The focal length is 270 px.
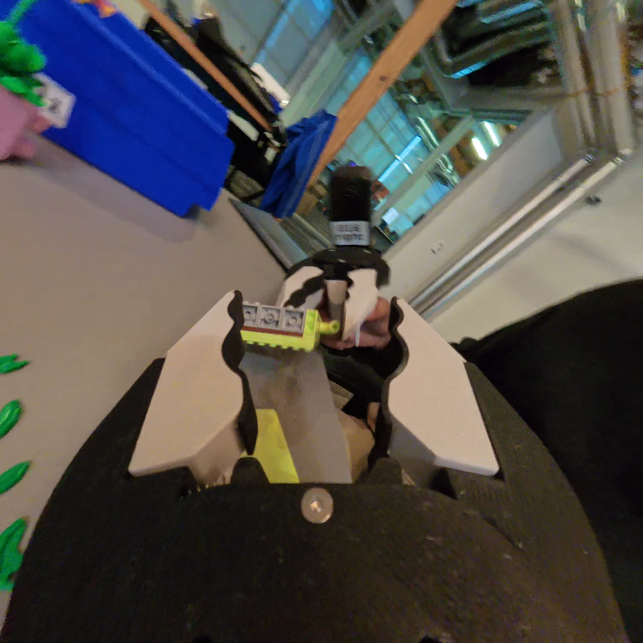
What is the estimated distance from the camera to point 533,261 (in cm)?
253.5

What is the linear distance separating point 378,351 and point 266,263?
208mm

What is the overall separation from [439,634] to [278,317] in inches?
6.34

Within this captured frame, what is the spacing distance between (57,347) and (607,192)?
360.7 cm

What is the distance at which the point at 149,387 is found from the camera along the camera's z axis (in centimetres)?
7.9

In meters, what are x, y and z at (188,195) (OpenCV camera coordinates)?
(-0.145, -0.138, 0.294)

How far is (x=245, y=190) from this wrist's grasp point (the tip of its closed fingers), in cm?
344.8

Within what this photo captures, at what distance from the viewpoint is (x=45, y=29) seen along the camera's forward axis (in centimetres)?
19.4

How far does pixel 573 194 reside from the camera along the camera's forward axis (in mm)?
2384

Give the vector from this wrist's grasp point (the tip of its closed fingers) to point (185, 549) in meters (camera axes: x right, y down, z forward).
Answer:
(-0.023, 0.052, -0.108)

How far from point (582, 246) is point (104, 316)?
3225 mm

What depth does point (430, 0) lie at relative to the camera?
1975mm

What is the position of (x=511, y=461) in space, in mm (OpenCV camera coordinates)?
(43, 32, 61)

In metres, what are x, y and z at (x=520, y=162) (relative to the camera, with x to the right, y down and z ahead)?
(1.920, -1.530, 2.598)

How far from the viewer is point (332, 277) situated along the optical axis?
28.3 centimetres

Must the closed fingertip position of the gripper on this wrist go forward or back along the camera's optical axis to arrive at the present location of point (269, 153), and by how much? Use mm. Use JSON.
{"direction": "forward", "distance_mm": 2326}

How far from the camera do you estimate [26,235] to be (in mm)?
168

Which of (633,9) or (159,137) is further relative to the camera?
(633,9)

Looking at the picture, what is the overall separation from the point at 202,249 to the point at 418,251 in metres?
3.042

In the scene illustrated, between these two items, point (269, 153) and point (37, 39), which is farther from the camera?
point (269, 153)

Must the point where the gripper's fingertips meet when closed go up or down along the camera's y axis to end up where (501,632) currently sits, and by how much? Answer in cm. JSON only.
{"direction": "down", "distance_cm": 5.7}

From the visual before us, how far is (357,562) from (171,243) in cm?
29.6

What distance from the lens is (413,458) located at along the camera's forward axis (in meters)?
0.068

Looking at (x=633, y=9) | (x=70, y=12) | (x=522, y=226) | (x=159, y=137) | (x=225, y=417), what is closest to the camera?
(x=225, y=417)

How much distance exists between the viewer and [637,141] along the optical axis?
2109mm

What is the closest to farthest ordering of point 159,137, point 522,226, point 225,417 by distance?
point 225,417 → point 159,137 → point 522,226

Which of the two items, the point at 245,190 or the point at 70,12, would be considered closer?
the point at 70,12
